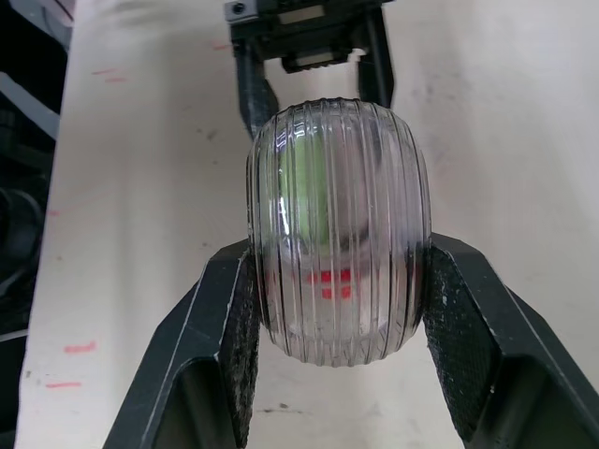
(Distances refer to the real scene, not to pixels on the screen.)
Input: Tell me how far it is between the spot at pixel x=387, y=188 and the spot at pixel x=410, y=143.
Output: 1.6 centimeters
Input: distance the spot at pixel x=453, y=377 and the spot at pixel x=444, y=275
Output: 2.1 centimeters
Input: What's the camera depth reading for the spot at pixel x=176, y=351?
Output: 6.1 centimeters
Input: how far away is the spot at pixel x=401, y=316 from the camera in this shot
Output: 8.5 centimeters
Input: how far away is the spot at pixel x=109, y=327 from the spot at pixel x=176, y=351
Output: 19.1 centimeters
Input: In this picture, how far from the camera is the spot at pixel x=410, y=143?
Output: 8.9 centimeters
